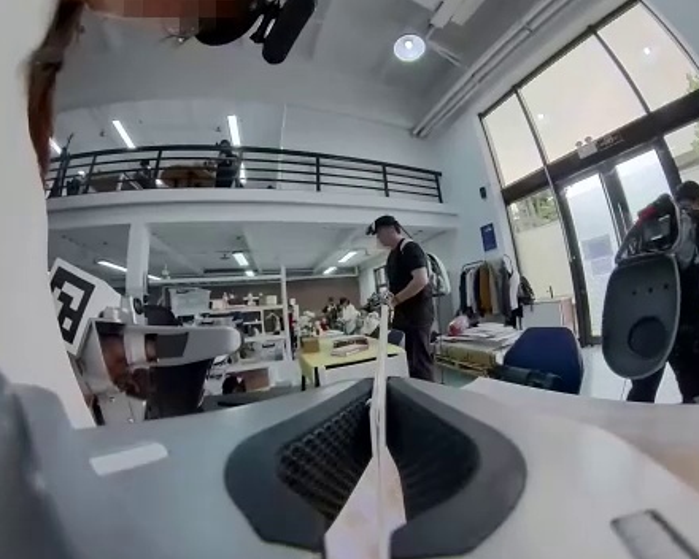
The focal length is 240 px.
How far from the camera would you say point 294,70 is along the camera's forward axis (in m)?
3.91

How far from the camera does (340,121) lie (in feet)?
14.26

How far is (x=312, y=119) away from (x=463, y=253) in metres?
4.00

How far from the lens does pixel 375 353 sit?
162.5cm

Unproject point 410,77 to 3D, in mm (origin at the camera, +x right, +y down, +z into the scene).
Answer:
(1223, -4498, 4172)

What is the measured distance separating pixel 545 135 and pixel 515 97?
1.05 metres

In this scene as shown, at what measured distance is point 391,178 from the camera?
4.40m

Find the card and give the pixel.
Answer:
[375, 488]

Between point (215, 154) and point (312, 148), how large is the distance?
1.72 metres

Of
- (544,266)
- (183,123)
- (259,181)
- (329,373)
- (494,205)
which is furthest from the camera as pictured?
(183,123)

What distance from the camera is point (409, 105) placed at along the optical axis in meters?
4.65

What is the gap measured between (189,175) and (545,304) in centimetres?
591.6

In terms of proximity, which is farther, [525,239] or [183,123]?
[183,123]

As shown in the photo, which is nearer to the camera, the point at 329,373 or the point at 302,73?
the point at 329,373

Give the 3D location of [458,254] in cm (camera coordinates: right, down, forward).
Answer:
(215.3, -47.9, 442.9)

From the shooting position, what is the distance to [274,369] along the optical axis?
12.780ft

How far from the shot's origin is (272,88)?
3863 mm

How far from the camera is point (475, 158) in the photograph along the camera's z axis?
375.6cm
